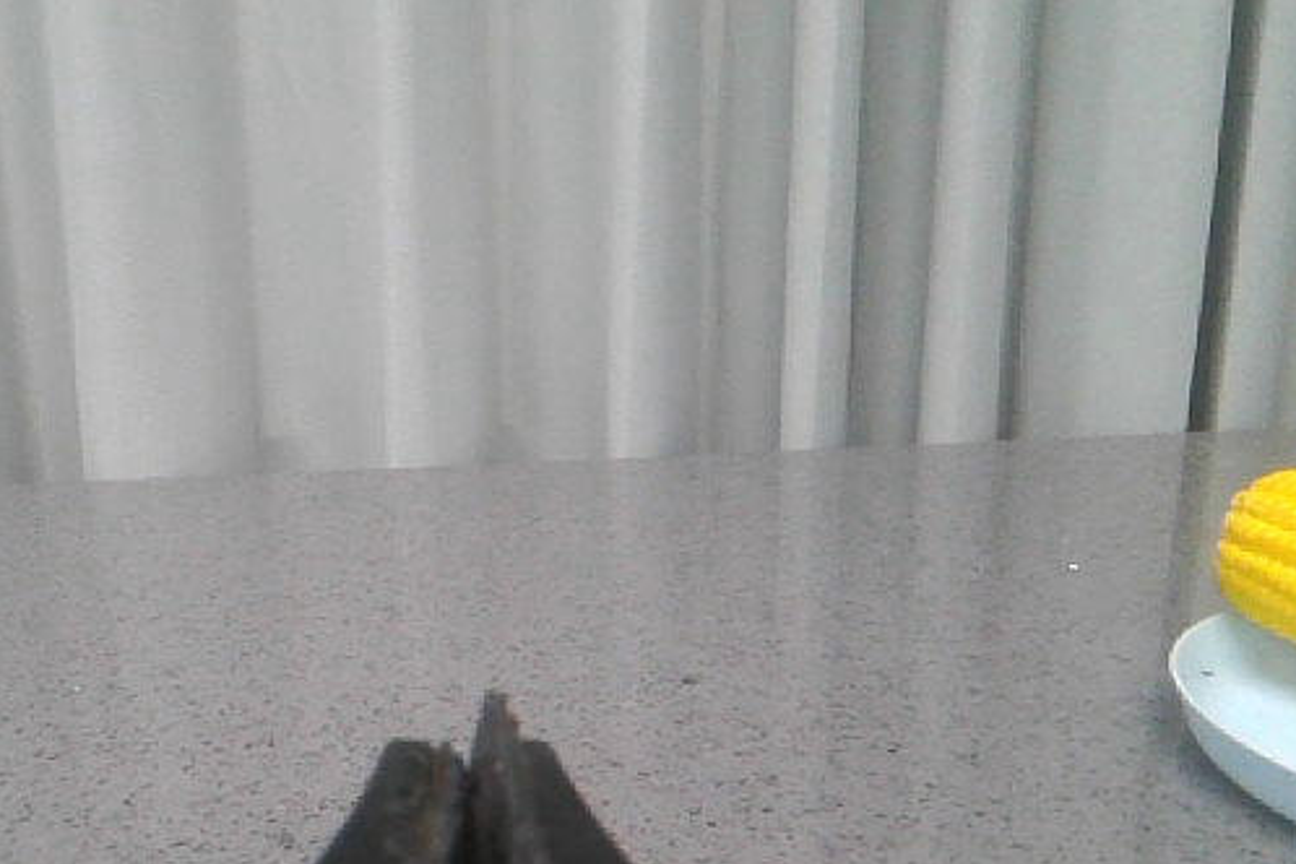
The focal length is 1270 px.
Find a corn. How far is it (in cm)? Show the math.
Position in the image: (1260, 553)
Endpoints: (1260, 480), (1260, 623)
Apparent size = 623 - 480 = 143 px
Real size ~ 4.6 cm
Depth = focal length * real size / apparent size = 1270 * 4.6 / 143 = 40.9 cm
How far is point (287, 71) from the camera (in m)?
0.713
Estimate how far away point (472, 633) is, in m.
0.488
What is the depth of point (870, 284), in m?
0.764
